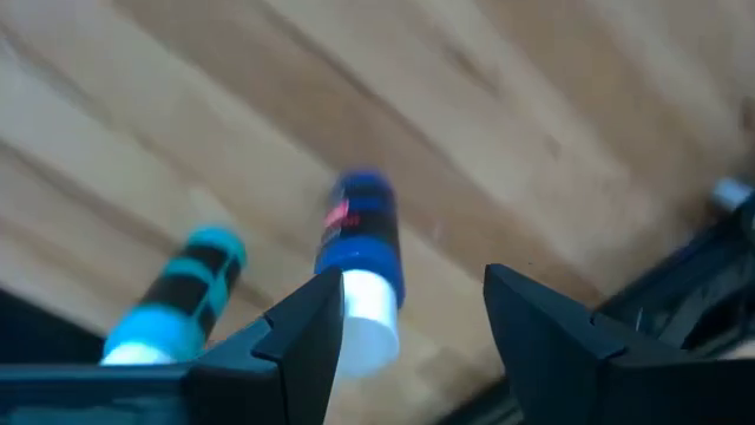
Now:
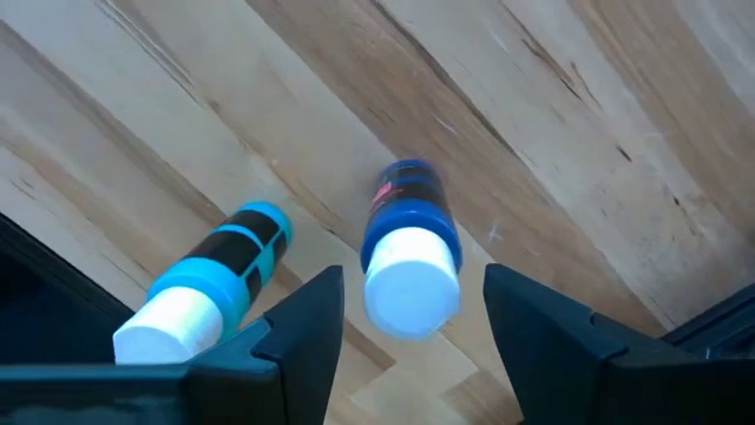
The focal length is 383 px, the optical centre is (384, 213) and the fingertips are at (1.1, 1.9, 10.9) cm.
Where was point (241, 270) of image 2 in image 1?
[191, 311]
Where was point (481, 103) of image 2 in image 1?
[409, 114]
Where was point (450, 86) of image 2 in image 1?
[373, 100]
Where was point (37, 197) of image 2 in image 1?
out of view
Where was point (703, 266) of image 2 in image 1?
[635, 238]
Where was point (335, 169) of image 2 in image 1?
[277, 189]
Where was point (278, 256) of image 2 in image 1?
[233, 280]
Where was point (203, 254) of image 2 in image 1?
[154, 300]
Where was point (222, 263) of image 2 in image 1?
[172, 307]
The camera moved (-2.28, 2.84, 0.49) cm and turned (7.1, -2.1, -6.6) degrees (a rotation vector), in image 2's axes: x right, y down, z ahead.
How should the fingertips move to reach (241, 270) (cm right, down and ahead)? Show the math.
Same point in image 1: (191, 311)
Lens distortion: small
With the camera's turn undone = (191, 311) rotated by (-7.1, 2.1, 6.6) degrees = (189, 338)
Parallax in y = 338 - 270 = 68 px
Pixels from centre = 338 - 213 = 125 px
Depth = (focal length * move down - pixels from centre * move ahead) / parallax = (383 * 2.84 - 125 * 0.49) / 68 = (1087.72 - 61.25) / 68 = 1026.47 / 68 = 15.1 cm
Right of the camera = (x - centre x) * depth / focal length = (241 - 384) * 15.1 / 383 = -5.6 cm
Down from the camera = (y - centre y) * depth / focal length = (270 - 213) * 15.1 / 383 = 2.2 cm
From the fingertips = (right, down, depth) - fingertips = (-5.6, 2.2, 15.1) - (1.1, 1.9, 10.9) = (-6.7, 0.3, 4.2) cm
Between the fingers? no
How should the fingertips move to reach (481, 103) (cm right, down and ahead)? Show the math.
Same point in image 1: (409, 114)
Lens distortion: small
With the camera's turn undone = (409, 114) rotated by (-7.1, 2.1, 6.6) degrees = (431, 167)
Parallax in y = 167 - 103 = 64 px
Pixels from centre = 167 - 213 = -46 px
Depth = (focal length * move down - pixels from centre * move ahead) / parallax = (383 * 2.84 - (-46) * 0.49) / 64 = (1087.72 - (-22.54)) / 64 = 1110.26 / 64 = 17.3 cm
Right of the camera = (x - centre x) * depth / focal length = (481 - 384) * 17.3 / 383 = 4.4 cm
Down from the camera = (y - centre y) * depth / focal length = (103 - 213) * 17.3 / 383 = -5.0 cm
From the fingertips = (right, down, depth) - fingertips = (4.4, -5.0, 17.3) - (1.1, 1.9, 10.9) = (3.3, -6.9, 6.4) cm
Between the fingers? no
